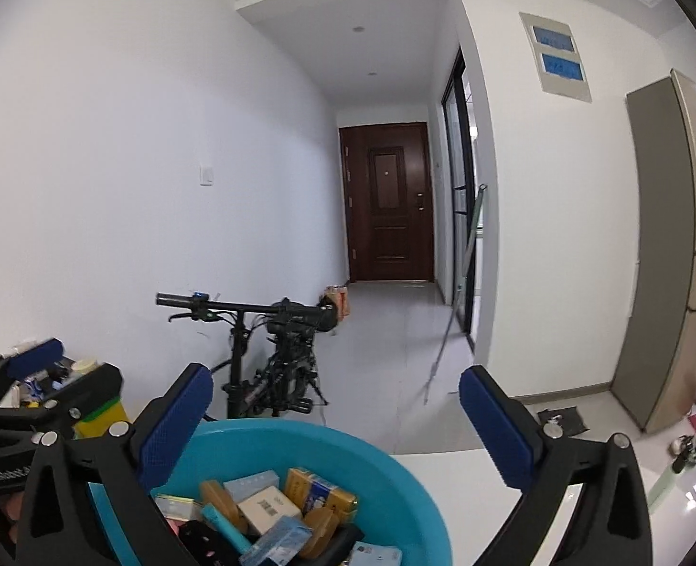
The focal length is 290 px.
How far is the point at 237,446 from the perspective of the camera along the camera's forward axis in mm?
296

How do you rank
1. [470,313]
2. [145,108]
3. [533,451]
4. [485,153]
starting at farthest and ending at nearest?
[470,313], [485,153], [145,108], [533,451]

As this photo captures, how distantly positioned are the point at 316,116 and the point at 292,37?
1092 mm

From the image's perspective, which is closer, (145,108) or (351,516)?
(351,516)

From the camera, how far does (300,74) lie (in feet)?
7.126

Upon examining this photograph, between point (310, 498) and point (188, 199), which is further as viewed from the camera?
point (188, 199)

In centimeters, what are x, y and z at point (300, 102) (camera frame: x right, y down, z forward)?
(-40.0, -159.3, 222.4)

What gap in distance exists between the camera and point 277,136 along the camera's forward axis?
1826 millimetres

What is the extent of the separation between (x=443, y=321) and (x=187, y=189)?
7.866ft

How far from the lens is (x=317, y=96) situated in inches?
105.44

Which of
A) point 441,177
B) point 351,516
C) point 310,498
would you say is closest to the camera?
point 351,516

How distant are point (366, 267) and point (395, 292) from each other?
2.148 ft

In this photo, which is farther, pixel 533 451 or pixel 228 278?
pixel 228 278

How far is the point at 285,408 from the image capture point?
4.168 ft

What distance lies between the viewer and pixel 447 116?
247.1 cm

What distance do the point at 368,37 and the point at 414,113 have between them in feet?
6.081

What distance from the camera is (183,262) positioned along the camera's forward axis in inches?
40.02

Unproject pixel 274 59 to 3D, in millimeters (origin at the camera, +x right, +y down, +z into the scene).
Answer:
(-514, -1640, 1654)

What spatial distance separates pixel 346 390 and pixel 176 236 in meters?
1.302

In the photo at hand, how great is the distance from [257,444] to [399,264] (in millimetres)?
3840

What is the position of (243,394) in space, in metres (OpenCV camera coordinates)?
(-0.317, 0.343, 0.820)

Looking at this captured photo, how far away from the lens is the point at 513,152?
1076 millimetres

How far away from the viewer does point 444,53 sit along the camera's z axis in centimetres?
172.1
